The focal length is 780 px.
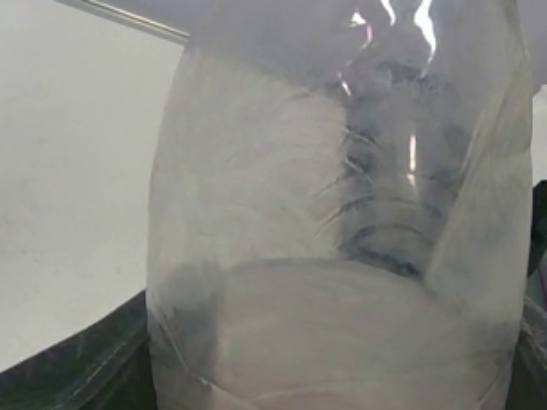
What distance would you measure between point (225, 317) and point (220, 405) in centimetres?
1.2

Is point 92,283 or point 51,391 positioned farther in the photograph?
point 92,283

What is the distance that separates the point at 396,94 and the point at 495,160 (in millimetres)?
16

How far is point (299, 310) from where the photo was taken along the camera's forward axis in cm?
8.7

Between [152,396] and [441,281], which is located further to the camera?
[152,396]

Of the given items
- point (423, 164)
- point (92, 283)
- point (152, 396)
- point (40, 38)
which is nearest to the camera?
point (423, 164)

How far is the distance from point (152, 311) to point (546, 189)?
0.393m

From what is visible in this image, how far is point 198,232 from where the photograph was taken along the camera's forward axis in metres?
0.093

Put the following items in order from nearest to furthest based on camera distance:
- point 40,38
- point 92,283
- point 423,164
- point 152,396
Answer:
point 423,164
point 152,396
point 92,283
point 40,38

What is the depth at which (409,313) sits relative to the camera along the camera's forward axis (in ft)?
0.282

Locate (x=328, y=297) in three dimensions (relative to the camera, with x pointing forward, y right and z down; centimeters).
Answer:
(8.5, 0.6, 1.0)

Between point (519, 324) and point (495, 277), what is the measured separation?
0.72 inches

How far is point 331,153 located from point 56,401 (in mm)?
40

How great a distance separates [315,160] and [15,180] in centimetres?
50.3

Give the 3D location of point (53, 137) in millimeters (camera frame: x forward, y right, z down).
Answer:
(592, -158, -50)

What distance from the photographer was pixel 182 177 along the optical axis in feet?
0.314

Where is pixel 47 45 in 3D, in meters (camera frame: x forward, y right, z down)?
(0.660, -0.182, -0.130)

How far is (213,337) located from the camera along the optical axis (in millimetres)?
93

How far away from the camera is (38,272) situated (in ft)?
1.667

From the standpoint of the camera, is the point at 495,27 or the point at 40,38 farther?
the point at 40,38

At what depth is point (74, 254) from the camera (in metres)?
0.525

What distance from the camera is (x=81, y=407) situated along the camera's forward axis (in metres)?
0.085

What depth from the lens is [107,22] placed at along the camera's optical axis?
70.9cm
